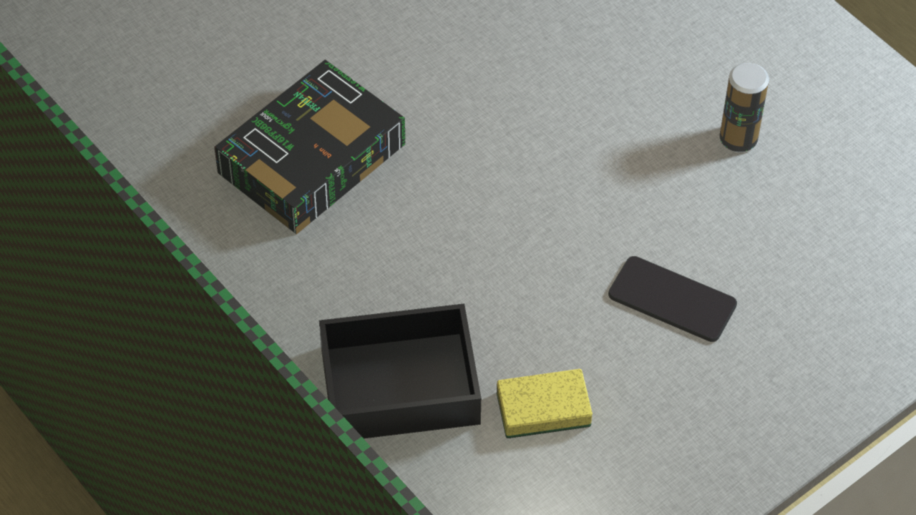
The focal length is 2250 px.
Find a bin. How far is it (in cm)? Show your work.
Location: (402, 370)
Edges: (325, 381), (474, 363)
Apparent size = sqrt((474 - 325)^2 + (381 - 363)^2) = 150 px
Physical size ≈ 18.8 cm
Distance from the camera = focal length * physical size / apparent size = 2250 * 18.8 / 150 = 282.0 cm
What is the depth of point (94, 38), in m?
3.191
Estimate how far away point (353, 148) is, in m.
3.003
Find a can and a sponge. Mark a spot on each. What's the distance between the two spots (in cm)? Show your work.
Can: at (743, 107), depth ≈ 299.7 cm
Sponge: at (544, 403), depth ≈ 280.7 cm
Difference in the image plane ≈ 47.0 cm
Depth difference = 299.7 - 280.7 = 19.0 cm
Straight-line distance = sqrt(difference in the image plane^2 + depth difference^2) = sqrt(47.0^2 + 19.0^2) = 50.7 cm
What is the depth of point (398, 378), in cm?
285.8
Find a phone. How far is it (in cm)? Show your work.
Location: (673, 298)
Edges: (618, 275), (727, 321)
Apparent size = sqrt((727 - 618)^2 + (321 - 275)^2) = 118 px
Physical size ≈ 15.6 cm
Distance from the camera = focal length * physical size / apparent size = 2250 * 15.6 / 118 = 297.5 cm
